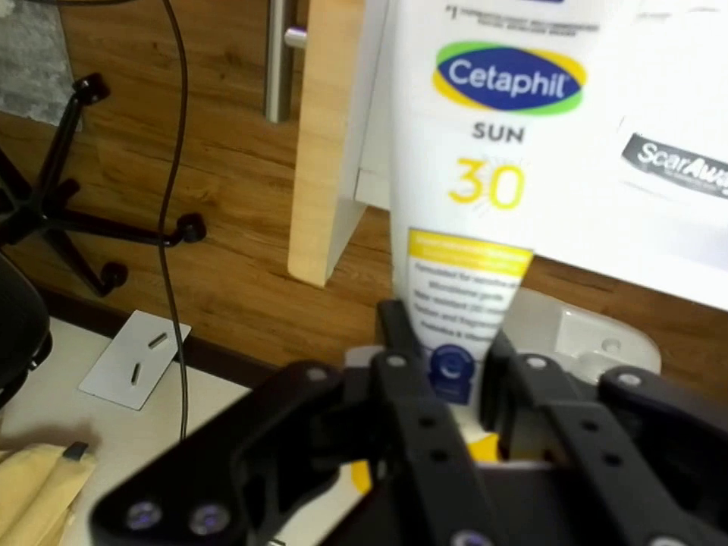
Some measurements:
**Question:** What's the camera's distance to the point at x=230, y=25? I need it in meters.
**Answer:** ~1.048 m.

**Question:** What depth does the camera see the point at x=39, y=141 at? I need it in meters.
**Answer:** ~1.350 m.

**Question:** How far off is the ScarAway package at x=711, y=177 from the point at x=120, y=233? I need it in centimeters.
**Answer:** ~132.3 cm.

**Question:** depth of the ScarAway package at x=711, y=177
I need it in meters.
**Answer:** ~0.248 m.

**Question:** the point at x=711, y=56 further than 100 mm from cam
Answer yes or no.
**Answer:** Yes.

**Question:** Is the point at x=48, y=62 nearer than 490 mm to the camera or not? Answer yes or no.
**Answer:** No.

